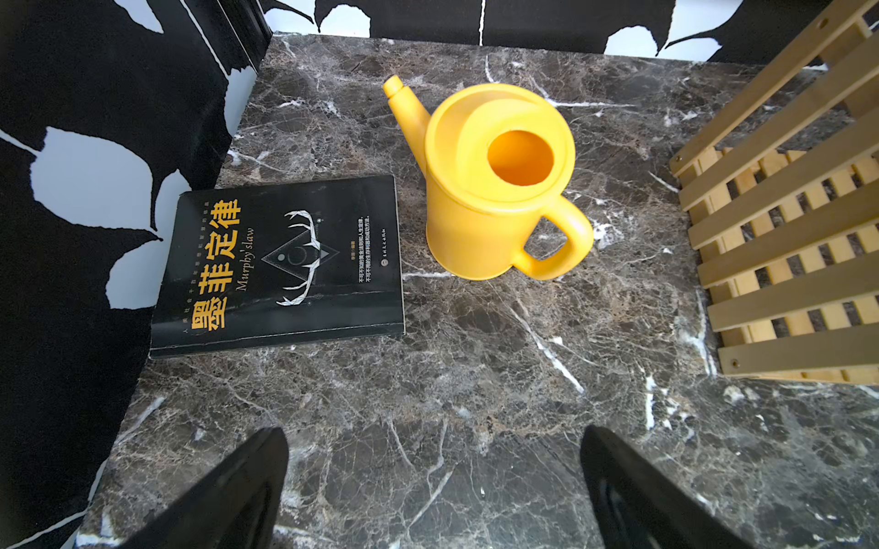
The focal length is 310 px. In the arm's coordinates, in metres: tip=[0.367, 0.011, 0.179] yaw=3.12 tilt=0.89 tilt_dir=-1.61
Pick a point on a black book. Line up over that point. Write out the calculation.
Black book: at (282, 271)
Where the gripper would land: (429, 422)
Offset right in the image ≈ -0.129 m
Offset up in the image ≈ 0.114 m
Image right, in the arm's axes = (cos(yaw), sin(yaw)) = (cos(3.12), sin(3.12)) = (-1.000, 0.022)
Image up, in the arm's axes = (-sin(yaw), cos(yaw)) = (-0.022, -1.000)
Move = offset right × image right + offset up × image up = -0.129 × (-1.000, 0.022) + 0.114 × (-0.022, -1.000) = (0.126, -0.117) m
Goal = tip + move = (0.367, 0.011) + (0.126, -0.117) = (0.493, -0.106) m
Distance to move = √(0.126² + (-0.117)²) = 0.172 m
Lined up before moving (within 0.02 m)? 0.172 ≥ 0.02, so no
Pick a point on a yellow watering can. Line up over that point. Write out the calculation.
Yellow watering can: at (492, 147)
Where the gripper would land: (429, 422)
Offset right in the image ≈ 0.040 m
Offset up in the image ≈ 0.152 m
Image right, in the arm's axes = (cos(yaw), sin(yaw)) = (cos(3.12), sin(3.12)) = (-1.000, 0.022)
Image up, in the arm's axes = (-sin(yaw), cos(yaw)) = (-0.022, -1.000)
Move = offset right × image right + offset up × image up = 0.040 × (-1.000, 0.022) + 0.152 × (-0.022, -1.000) = (-0.043, -0.151) m
Goal = tip + move = (0.367, 0.011) + (-0.043, -0.151) = (0.324, -0.140) m
Distance to move = √((-0.043)² + (-0.151)²) = 0.157 m
Lined up before moving (within 0.02 m)? 0.157 ≥ 0.02, so no
